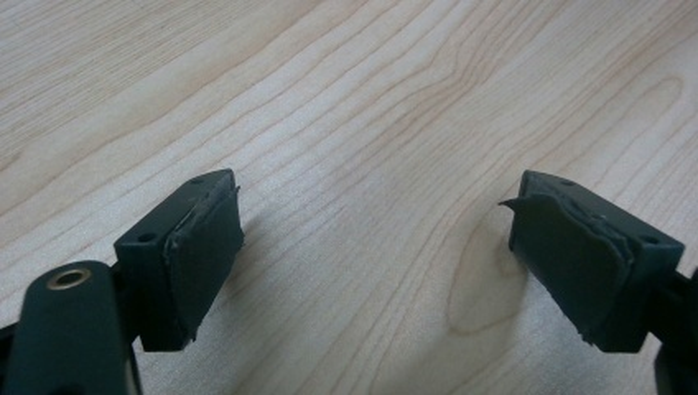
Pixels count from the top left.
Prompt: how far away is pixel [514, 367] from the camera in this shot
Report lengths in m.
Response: 0.091 metres

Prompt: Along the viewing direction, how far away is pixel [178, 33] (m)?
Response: 0.139 metres

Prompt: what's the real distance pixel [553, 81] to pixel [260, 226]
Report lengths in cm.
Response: 11.5 centimetres

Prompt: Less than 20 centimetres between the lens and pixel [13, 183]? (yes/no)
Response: Yes

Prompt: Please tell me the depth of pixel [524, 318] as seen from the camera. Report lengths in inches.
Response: 3.8 inches

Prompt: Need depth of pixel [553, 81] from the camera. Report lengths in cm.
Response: 12.9 centimetres

